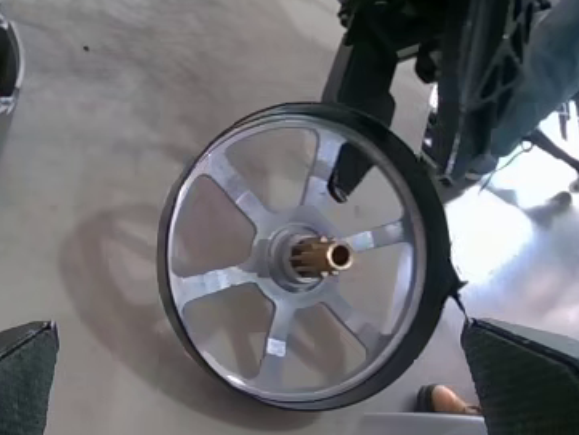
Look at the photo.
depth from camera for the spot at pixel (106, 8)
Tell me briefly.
Looks like 26.3 cm.
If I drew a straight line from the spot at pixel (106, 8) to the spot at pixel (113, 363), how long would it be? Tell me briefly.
Best guess: 16.3 cm.
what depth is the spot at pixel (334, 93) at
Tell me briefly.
About 21.6 cm.
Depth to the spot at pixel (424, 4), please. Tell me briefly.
Looks like 22.4 cm.
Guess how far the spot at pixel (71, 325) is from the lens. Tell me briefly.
It's 16.4 cm away.
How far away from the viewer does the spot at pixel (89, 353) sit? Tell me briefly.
Around 16.2 cm.
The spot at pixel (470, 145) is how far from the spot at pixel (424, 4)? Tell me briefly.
About 6.4 cm, straight-line.
